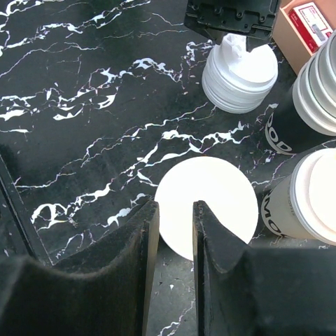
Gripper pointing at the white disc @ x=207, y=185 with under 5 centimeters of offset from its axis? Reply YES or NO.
NO
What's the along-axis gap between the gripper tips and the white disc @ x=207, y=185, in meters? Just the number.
0.06
